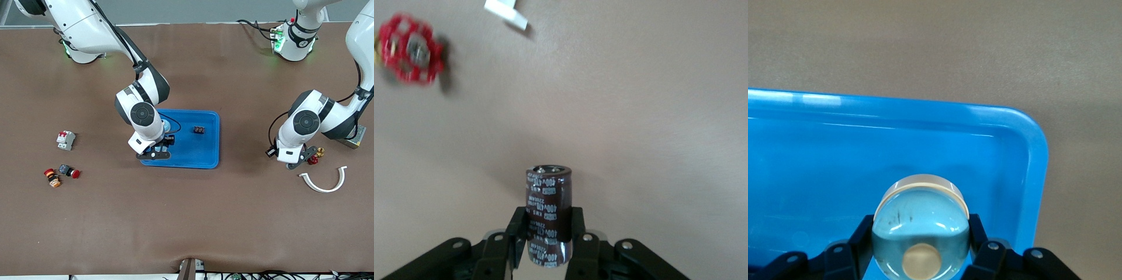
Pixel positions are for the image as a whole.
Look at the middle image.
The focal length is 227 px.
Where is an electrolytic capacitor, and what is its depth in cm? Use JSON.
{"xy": [547, 221], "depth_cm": 14.1}
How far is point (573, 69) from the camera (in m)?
0.190
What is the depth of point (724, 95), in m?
0.178
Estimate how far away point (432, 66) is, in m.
0.188
